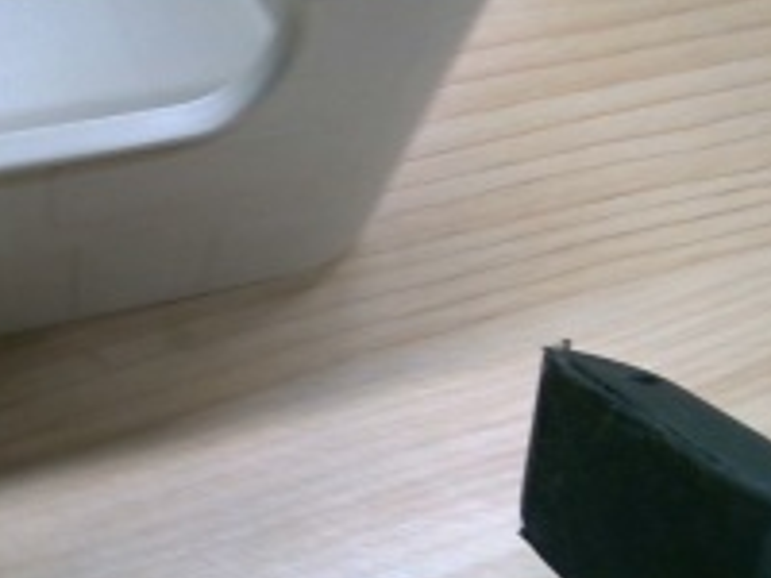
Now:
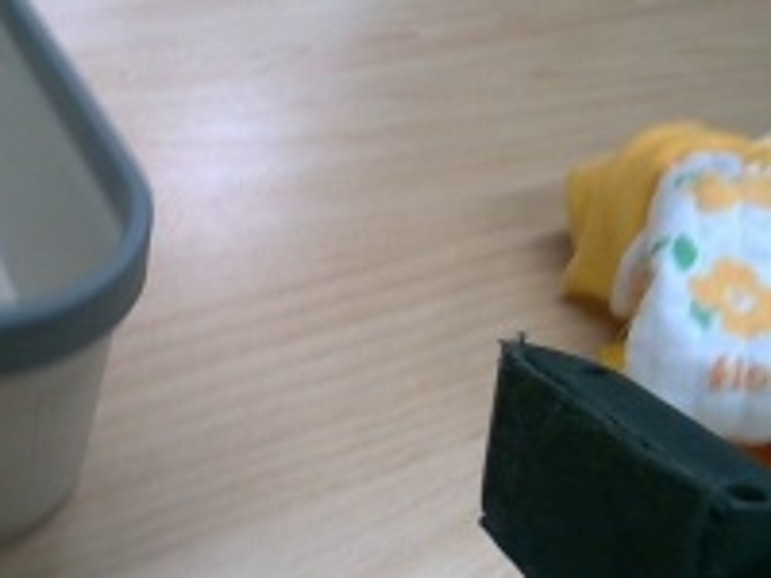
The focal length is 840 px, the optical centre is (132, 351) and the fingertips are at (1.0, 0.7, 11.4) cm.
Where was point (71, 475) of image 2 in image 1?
[360, 218]
